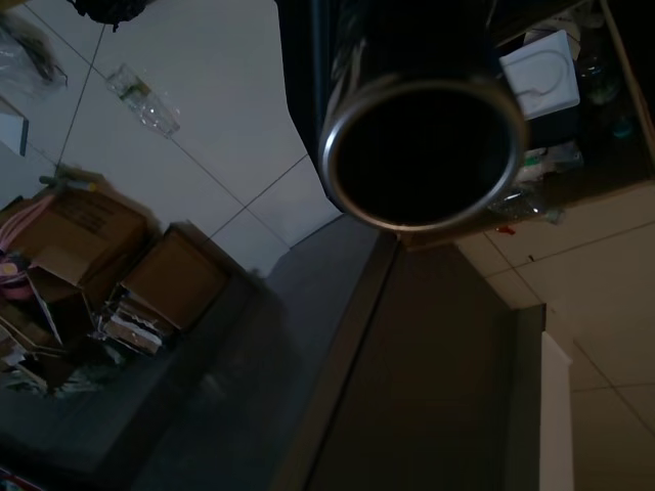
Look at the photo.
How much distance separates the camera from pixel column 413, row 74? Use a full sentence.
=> The distance between the lens and pixel column 413, row 74 is 6.9 centimeters.
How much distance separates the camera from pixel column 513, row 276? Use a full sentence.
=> The distance between the lens and pixel column 513, row 276 is 102.5 centimeters.
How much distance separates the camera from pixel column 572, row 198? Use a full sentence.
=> The distance between the lens and pixel column 572, row 198 is 66.4 centimeters.
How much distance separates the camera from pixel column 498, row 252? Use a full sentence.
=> The distance between the lens and pixel column 498, row 252 is 99.2 centimeters.
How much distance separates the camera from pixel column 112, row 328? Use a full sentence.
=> The distance between the lens and pixel column 112, row 328 is 126.1 centimeters.
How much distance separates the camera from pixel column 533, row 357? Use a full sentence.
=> The distance between the lens and pixel column 533, row 357 is 96.3 centimeters.
